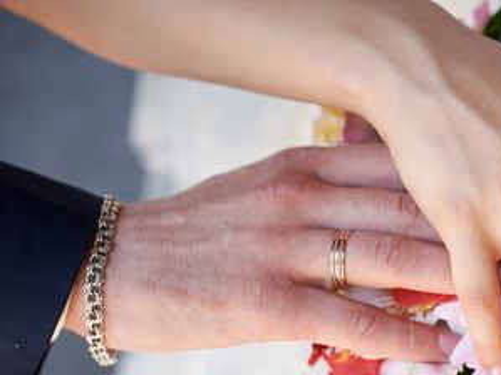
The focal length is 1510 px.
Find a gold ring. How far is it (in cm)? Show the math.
Pixel: (339, 260)
Edge pixels: (335, 292), (340, 230)
Size in the image = √((340 - 335)² + (292 - 230)²) = 62 px
True size ≈ 2.5 cm
Depth = focal length × true size / size in the image = 1510 × 2.5 / 62 = 60.9 cm
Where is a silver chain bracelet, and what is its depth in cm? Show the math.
Pixel: (98, 282)
Edge pixels: (96, 360), (106, 196)
Size in the image = √((106 - 96)² + (360 - 196)²) = 164 px
True size ≈ 6.7 cm
Depth = focal length × true size / size in the image = 1510 × 6.7 / 164 = 61.7 cm
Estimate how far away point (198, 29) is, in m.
0.639
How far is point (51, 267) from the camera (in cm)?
59.9
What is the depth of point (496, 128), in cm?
58.2
